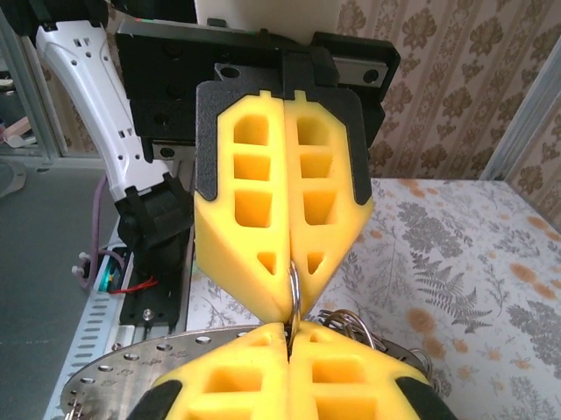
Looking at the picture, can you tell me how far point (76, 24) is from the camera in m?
0.36

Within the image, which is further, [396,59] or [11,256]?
[11,256]

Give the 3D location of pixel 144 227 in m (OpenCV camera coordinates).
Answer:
(-0.160, 0.020, 0.394)

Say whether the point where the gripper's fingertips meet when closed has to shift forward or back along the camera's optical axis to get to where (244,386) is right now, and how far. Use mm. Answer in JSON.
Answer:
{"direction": "back", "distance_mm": 21}

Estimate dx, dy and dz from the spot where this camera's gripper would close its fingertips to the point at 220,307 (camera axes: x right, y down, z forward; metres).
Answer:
(-0.086, 0.097, 0.370)

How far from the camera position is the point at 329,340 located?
0.08 metres

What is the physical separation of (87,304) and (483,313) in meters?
0.56

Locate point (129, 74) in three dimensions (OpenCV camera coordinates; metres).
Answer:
(-0.052, -0.046, 0.115)

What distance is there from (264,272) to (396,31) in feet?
2.25

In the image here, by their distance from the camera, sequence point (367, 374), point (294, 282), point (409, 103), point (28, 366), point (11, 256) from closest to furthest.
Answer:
point (367, 374), point (294, 282), point (28, 366), point (11, 256), point (409, 103)

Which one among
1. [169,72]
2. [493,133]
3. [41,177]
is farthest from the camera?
[493,133]

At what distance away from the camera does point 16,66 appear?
571 mm

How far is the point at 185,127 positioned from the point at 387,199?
0.62m

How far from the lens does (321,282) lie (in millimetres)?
90

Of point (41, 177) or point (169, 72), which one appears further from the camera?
point (41, 177)

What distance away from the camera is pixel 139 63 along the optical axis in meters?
0.11

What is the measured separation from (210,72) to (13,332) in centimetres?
45.6

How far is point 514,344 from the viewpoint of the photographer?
46.5 cm

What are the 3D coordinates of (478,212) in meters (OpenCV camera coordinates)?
(0.402, 0.005, 0.700)

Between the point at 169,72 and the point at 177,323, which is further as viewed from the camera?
the point at 177,323

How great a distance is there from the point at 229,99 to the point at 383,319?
444mm

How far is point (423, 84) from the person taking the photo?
0.71m

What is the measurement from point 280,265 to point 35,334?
45.5 cm

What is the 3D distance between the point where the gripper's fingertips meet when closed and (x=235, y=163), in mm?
51

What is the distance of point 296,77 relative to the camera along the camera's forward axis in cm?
11.1

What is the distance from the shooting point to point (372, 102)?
5.79 inches

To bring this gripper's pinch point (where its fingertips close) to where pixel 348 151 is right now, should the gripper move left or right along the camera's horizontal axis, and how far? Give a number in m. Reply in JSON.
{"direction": "right", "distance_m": 0.019}
